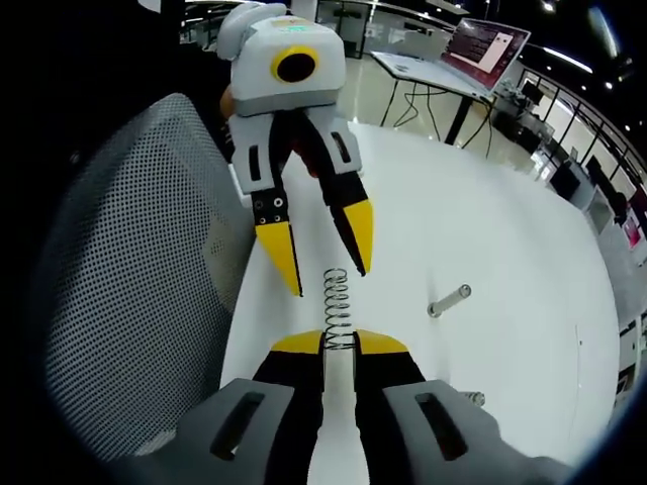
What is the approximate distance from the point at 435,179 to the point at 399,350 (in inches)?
12.95

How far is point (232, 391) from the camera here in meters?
0.050

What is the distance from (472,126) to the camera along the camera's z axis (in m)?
2.558

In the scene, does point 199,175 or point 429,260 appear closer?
point 199,175

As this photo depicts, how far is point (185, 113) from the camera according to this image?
0.135m

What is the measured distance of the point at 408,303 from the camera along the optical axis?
20.3 cm

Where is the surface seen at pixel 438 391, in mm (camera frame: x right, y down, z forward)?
(34, 48, 49)

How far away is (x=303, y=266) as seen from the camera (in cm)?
21.8

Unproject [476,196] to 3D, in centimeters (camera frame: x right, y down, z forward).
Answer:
(26.6, -7.8, 32.3)

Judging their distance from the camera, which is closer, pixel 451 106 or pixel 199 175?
pixel 199 175

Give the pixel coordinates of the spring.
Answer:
(337, 294)

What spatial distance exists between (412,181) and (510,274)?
21.6 cm

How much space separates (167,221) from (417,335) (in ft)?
0.823

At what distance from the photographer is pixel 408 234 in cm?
25.4

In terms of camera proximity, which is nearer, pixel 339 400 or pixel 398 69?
pixel 339 400

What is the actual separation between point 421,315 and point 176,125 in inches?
11.63

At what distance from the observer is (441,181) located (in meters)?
0.332

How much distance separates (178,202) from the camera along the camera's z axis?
0.151 metres
